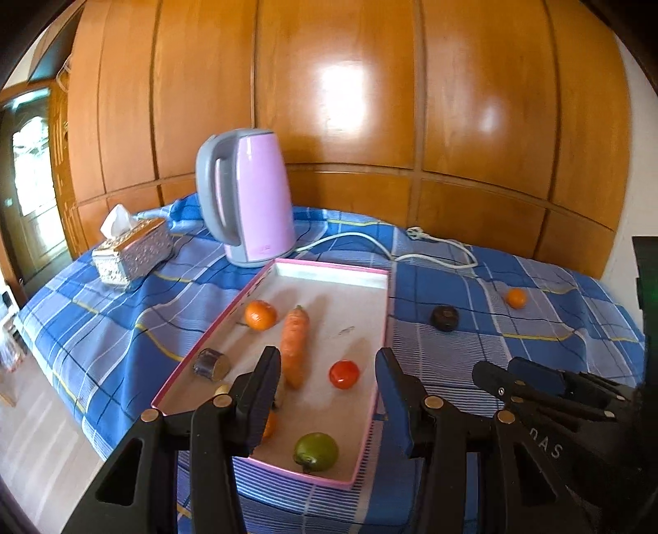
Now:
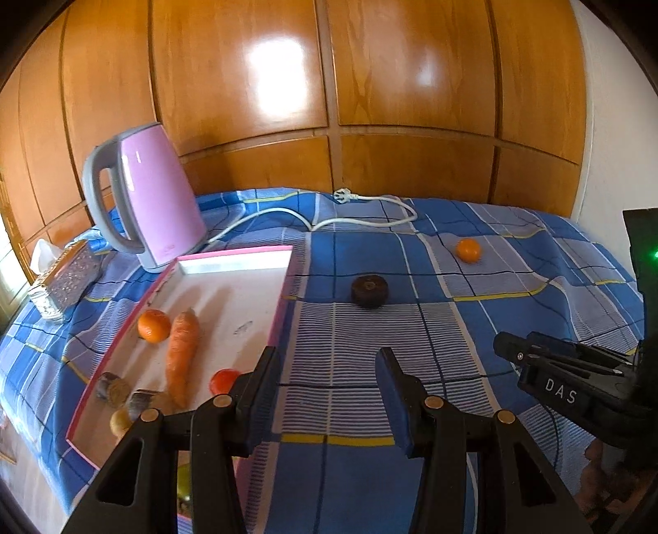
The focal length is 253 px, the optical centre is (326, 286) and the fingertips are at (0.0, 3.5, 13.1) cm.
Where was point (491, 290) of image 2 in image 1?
[530, 332]
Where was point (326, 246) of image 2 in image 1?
[409, 276]
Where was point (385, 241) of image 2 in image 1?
[454, 280]
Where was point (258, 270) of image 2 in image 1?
[352, 285]
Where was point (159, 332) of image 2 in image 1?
[267, 321]
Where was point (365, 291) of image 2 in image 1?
[443, 318]
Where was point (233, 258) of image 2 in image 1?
[332, 271]
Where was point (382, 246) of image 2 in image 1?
[452, 284]
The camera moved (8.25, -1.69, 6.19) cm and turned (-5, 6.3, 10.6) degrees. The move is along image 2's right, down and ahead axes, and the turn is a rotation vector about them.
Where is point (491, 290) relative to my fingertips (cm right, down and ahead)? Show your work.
Match in image 1: (530, 332)
Lens distortion: too large to triangulate
Depth by eye ≈ 27.0 cm
Right of the camera ≈ 20.8 cm
Down from the camera ≈ 0.5 cm
From the fingertips = (right, down, depth) − fingertips = (20.8, 0.5, 27.0) − (0.0, 3.5, 13.1) = (20.8, -3.0, 13.9) cm
Between the fingers? no
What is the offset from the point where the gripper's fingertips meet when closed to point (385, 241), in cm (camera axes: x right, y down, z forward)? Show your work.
Match in image 1: (454, 280)
Lens distortion: too large to triangulate
Depth by eye ≈ 35.1 cm
Right of the camera ≈ 8.4 cm
Down from the camera ≈ -6.4 cm
From the fingertips = (right, down, depth) − fingertips = (8.4, -6.4, 35.1) − (0.0, 3.5, 13.1) = (8.4, -9.9, 22.0) cm
Between the fingers? no
